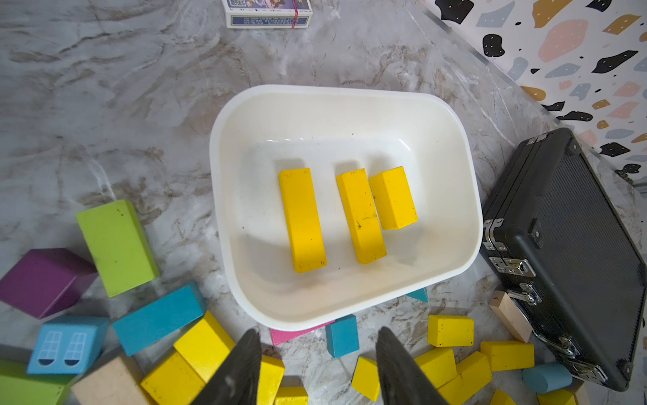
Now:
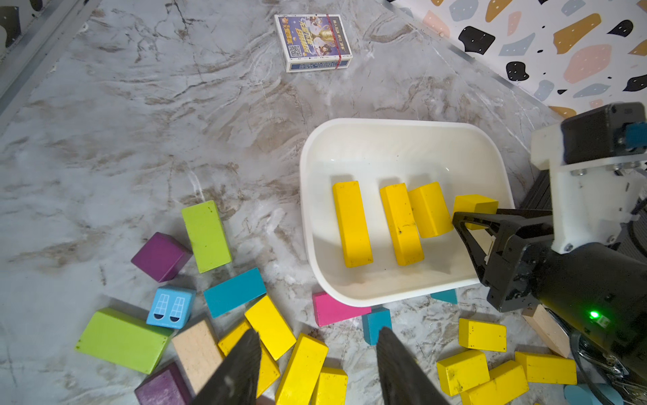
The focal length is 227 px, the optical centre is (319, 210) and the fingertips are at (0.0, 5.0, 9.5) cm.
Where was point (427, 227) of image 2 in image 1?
[390, 218]
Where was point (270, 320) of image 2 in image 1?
[210, 348]
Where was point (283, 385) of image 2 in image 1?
out of view
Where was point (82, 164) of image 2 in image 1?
out of view
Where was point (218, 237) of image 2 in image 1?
[134, 249]
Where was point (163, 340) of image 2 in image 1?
[57, 391]
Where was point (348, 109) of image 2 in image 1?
[309, 80]
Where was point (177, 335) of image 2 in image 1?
[79, 381]
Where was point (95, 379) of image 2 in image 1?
out of view
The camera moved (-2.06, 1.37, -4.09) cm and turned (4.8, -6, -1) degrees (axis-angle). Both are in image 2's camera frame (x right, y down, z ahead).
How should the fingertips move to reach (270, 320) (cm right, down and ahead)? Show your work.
In image 1: (210, 348)
Lens distortion: small
Without the rotation = (210, 348) rotated by (-4.8, 6, 1) degrees = (230, 367)
Disparity in y = 367 - 320 = 47 px
Pixels from centre = 367 - 210 = 157 px
Depth = (focal length * move down - pixels from centre * move ahead) / disparity = (227 * 1.37 - 157 * (-4.09)) / 47 = (310.99 - (-642.13)) / 47 = 953.12 / 47 = 20.3 cm
Right of the camera ~ -4.4 cm
Down from the camera ~ 9.1 cm
From the fingertips = (right, down, depth) - fingertips = (-4.4, 9.1, 20.3) - (0.0, 5.0, 9.5) = (-4.4, 4.1, 10.8) cm
Would closing now pinch that exact spot? no
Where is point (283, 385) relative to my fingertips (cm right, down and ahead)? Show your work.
In image 1: out of view, so can't triangulate
Depth by eye ~ 21.2 cm
Right of the camera ~ -3.3 cm
Down from the camera ~ 15.2 cm
From the fingertips = (right, down, depth) - fingertips = (-3.3, 15.2, 21.2) - (0.0, 5.0, 9.5) = (-3.3, 10.2, 11.7) cm
Would closing now pinch that exact spot? no
